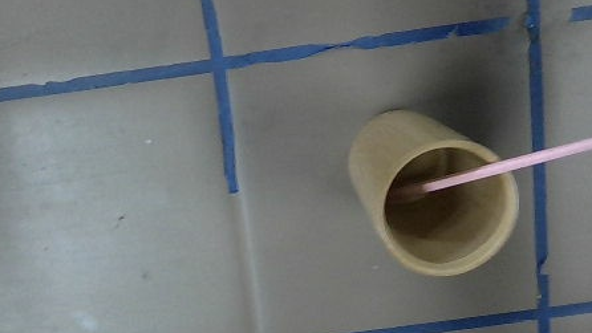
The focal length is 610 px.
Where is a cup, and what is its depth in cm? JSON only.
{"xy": [449, 231], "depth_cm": 40.8}
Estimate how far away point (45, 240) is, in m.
0.491
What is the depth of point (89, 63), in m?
0.462
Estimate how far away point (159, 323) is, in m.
0.506
